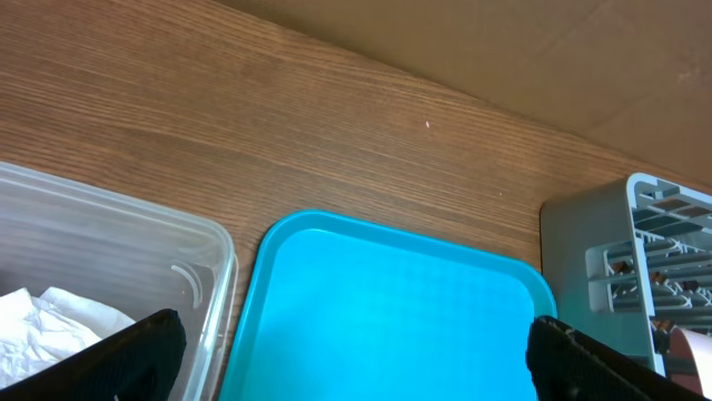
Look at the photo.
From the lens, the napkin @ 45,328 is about 208 mm away.
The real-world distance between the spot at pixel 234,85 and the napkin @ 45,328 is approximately 251 mm.
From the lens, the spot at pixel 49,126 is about 299 mm away.
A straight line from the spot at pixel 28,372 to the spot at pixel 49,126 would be 201 mm long.
